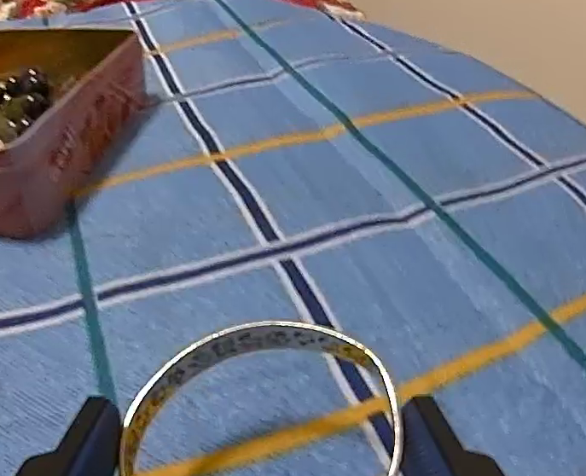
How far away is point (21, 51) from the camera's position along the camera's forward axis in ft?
1.022

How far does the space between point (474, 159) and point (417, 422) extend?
190 mm

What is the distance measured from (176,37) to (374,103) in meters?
0.175

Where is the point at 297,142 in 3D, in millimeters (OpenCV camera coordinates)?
(3, -50, 273)

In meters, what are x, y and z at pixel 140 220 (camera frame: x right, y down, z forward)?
(-0.067, -0.008, 0.223)

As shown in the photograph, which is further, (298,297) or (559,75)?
(559,75)

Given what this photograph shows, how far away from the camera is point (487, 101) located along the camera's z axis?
30.7cm

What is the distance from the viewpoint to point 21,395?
154mm

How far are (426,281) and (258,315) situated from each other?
0.218 feet

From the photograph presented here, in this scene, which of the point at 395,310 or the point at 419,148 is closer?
the point at 395,310

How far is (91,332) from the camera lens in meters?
0.176

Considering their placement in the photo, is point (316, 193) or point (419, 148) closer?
point (316, 193)

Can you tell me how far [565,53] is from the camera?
3.559 feet

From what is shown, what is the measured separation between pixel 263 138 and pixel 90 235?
107mm

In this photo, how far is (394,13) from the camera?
153.3 cm

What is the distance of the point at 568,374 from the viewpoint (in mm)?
158

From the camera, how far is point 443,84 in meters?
0.323

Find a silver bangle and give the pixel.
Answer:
(262,457)
